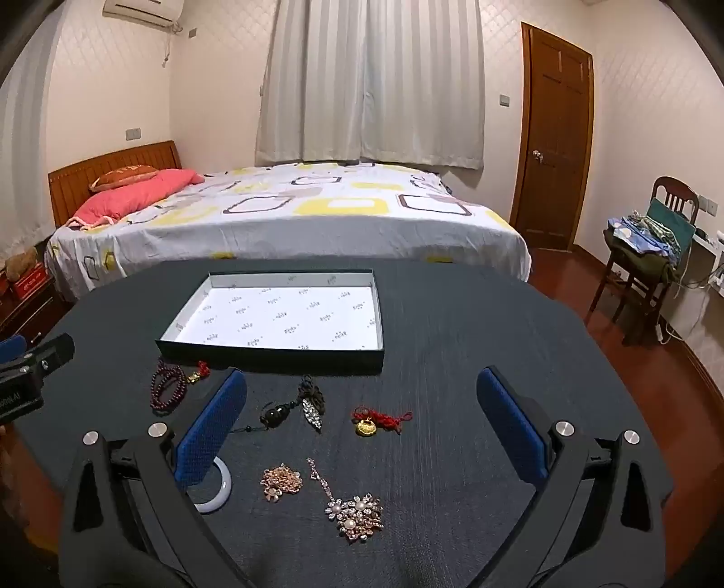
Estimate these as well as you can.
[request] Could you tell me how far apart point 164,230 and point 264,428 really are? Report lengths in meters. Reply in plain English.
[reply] ~0.75 metres
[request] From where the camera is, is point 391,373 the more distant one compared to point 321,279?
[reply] No.
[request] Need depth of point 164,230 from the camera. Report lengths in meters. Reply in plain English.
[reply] Point 164,230 sits about 0.69 metres away.
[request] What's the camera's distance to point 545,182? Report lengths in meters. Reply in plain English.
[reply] Around 1.82 metres.
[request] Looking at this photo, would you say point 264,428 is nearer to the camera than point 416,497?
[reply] No.
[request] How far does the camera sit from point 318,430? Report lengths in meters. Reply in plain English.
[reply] 0.26 metres, roughly.
